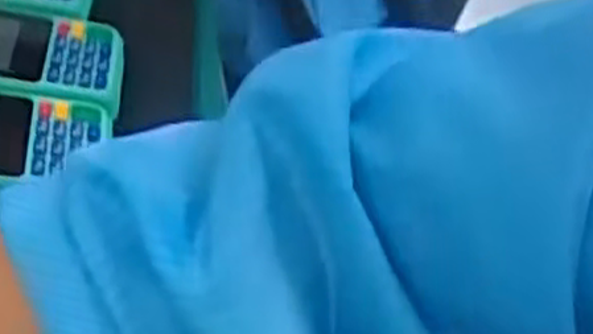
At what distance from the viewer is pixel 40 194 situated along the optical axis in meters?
0.29

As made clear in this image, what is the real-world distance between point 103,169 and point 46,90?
0.24 m

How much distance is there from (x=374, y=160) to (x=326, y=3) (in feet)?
2.34

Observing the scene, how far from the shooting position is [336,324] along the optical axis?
0.29m

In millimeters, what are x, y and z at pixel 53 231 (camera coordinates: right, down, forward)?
(-72, 19, 285)

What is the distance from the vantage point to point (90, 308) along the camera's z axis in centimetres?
27.6

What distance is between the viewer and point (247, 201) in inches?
10.77

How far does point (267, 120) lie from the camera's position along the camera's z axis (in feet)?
0.91

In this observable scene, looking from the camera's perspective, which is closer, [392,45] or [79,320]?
[79,320]

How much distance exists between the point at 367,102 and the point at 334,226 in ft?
0.13

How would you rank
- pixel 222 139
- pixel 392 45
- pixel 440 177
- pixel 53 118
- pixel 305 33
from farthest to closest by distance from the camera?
pixel 305 33
pixel 53 118
pixel 392 45
pixel 222 139
pixel 440 177

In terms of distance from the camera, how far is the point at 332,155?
26.5 cm

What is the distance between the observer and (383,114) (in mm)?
277

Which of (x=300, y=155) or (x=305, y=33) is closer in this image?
(x=300, y=155)

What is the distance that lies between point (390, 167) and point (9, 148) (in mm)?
267

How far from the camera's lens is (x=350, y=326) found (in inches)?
11.17

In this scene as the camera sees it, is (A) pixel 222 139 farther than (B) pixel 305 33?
No

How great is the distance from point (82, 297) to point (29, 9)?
1.100ft

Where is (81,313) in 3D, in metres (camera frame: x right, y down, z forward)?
(-0.062, 0.042, 0.277)

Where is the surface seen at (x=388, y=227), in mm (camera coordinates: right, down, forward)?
(24, 16, 262)

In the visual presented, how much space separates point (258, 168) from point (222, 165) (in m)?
0.01

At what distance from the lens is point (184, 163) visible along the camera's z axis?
0.939 ft

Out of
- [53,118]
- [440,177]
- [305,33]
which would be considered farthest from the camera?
[305,33]
